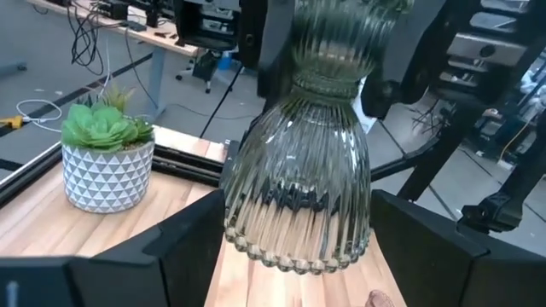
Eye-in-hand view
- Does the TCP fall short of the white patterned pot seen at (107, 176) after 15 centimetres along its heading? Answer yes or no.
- Yes.
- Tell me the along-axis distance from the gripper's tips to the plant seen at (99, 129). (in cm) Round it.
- 29 centimetres.
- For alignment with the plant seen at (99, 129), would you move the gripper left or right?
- Left.
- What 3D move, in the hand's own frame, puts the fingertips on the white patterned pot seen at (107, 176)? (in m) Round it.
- Left: 0.27 metres, then down: 0.12 metres, then forward: 0.29 metres.
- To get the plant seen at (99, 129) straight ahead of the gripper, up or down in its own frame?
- Down.
